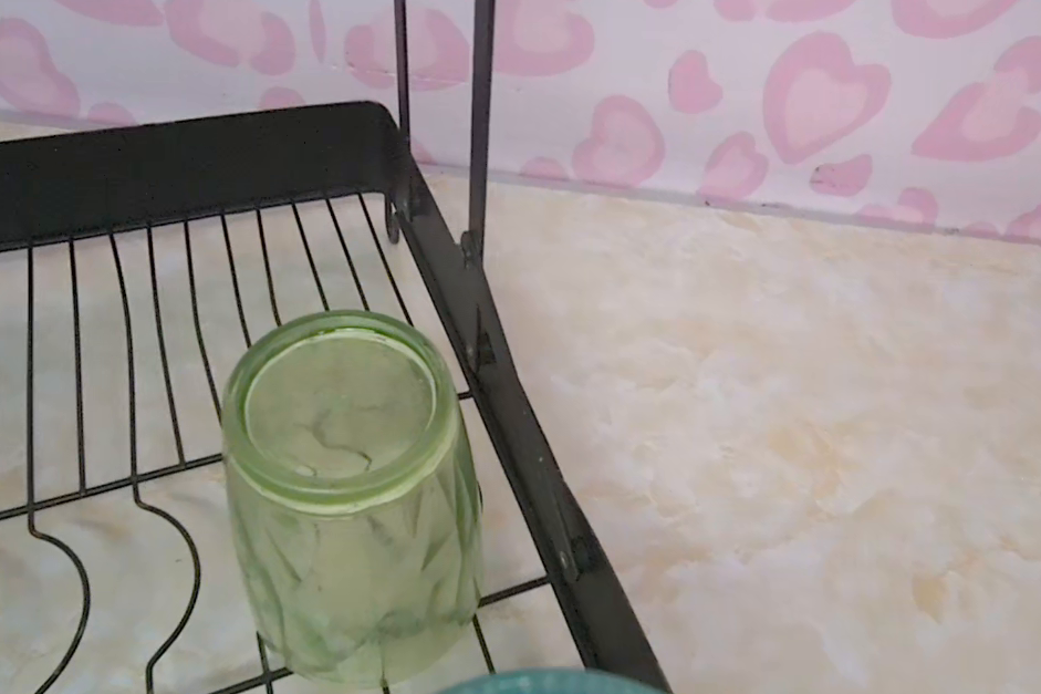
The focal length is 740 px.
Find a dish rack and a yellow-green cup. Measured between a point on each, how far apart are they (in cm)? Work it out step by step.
Dish rack: pixel (49, 174), depth ≈ 34.1 cm
Yellow-green cup: pixel (347, 504), depth ≈ 18.8 cm
Gap in the image plane ≈ 21.5 cm
Depth gap = 34.1 - 18.8 = 15.3 cm
Distance = √(gap in the image plane² + depth gap²) = √(21.5² + 15.3²) = 26.4 cm
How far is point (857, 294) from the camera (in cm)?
43.0
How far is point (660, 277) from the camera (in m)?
0.423
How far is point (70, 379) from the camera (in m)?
0.330
